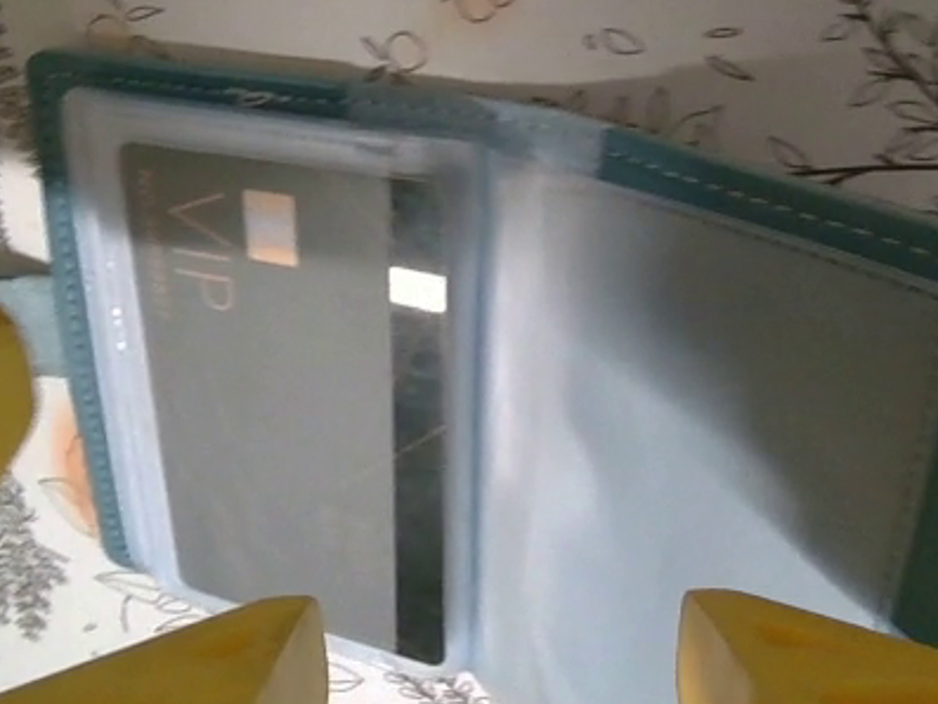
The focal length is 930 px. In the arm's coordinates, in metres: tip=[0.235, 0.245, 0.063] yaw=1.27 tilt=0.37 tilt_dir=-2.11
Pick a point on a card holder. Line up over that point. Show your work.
Card holder: at (539, 372)
Going straight down, the gripper lands at: (599, 447)
Offset right in the image ≈ -0.009 m
Offset up in the image ≈ 0.009 m
Image right, in the arm's axes = (cos(yaw), sin(yaw)) = (cos(1.27), sin(1.27)) = (0.296, 0.955)
Image up, in the arm's axes = (-sin(yaw), cos(yaw)) = (-0.955, 0.296)
Move = offset right × image right + offset up × image up = -0.009 × (0.296, 0.955) + 0.009 × (-0.955, 0.296) = (-0.011, -0.006) m
New position = tip + move = (0.235, 0.245) + (-0.011, -0.006) = (0.224, 0.239) m
Length of the move = √((-0.011)² + (-0.006)²) = 0.013 m
Lined up before moving (within 0.02 m)? 0.013 < 0.02, so yes
